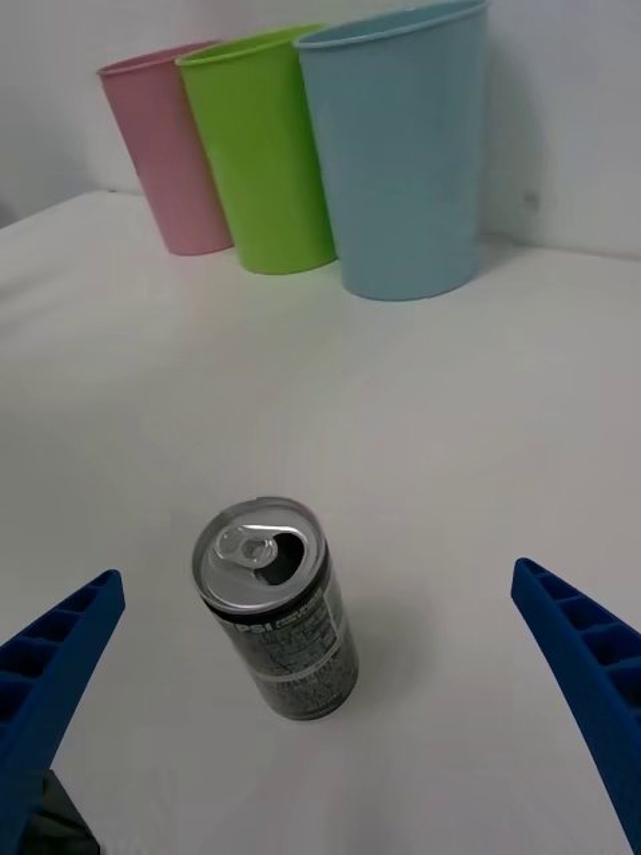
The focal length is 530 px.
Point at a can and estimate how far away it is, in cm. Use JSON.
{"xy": [278, 608], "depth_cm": 18.1}
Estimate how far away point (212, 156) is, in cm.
56.4
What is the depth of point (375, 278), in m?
0.518
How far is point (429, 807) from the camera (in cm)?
21.0
